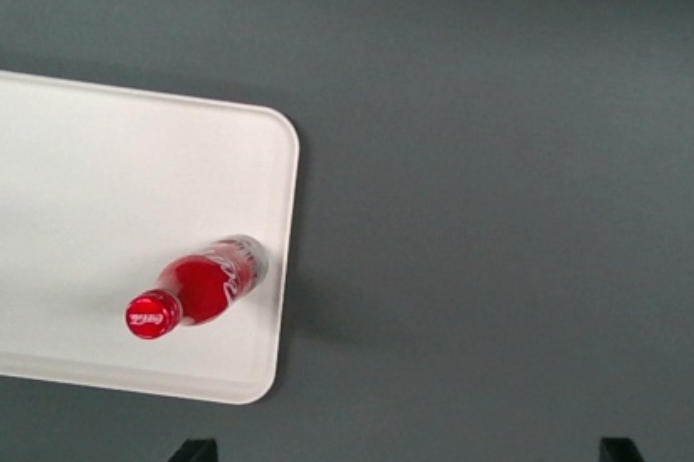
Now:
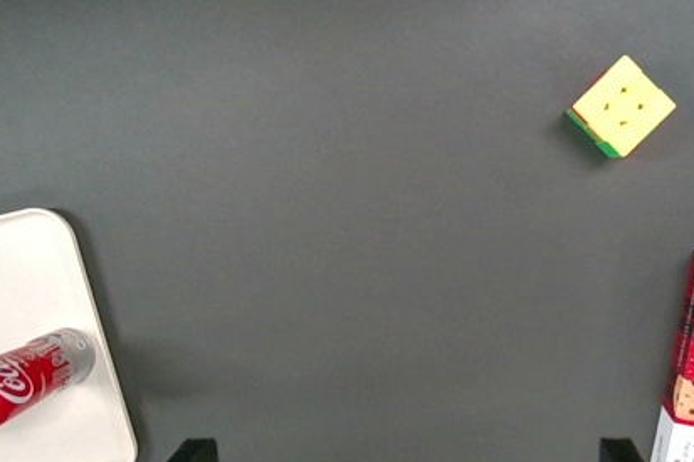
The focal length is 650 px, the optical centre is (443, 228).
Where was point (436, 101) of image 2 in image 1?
[692, 156]
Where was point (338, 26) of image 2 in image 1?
[634, 53]
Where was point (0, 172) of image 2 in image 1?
[244, 59]
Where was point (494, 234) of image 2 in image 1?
[693, 293]
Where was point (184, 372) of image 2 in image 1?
[350, 319]
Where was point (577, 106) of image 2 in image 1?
out of view
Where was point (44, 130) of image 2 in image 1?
[307, 35]
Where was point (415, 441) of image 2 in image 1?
[545, 455]
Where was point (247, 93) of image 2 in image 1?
[525, 80]
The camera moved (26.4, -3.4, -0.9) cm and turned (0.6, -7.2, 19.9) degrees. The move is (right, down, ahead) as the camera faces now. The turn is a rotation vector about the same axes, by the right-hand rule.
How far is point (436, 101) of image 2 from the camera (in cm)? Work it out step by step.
Same point in image 1: (692, 156)
Lens distortion: small
Without the rotation = (692, 156) rotated by (-0.6, 7.2, -19.9) degrees = (747, 60)
Parallax in x = 747 - 436 = 311 px
Pixels from centre = 747 - 443 = 304 px
Depth = (focal length * move right - pixels from centre * move ahead) / parallax = (650 * 26.4 - 304 * (-0.9)) / 311 = (17160 - (-273.6)) / 311 = 17433.6 / 311 = 56.1 cm
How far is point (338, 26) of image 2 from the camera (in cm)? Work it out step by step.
Same point in image 1: (634, 53)
Lens distortion: small
Without the rotation = (634, 53) rotated by (-0.6, 7.2, -19.9) degrees = (650, -17)
Parallax in x = 650 - 338 = 312 px
Pixels from centre = 650 - 443 = 207 px
Depth = (focal length * move right - pixels from centre * move ahead) / parallax = (650 * 26.4 - 207 * (-0.9)) / 312 = (17160 - (-186.3)) / 312 = 17346.3 / 312 = 55.6 cm
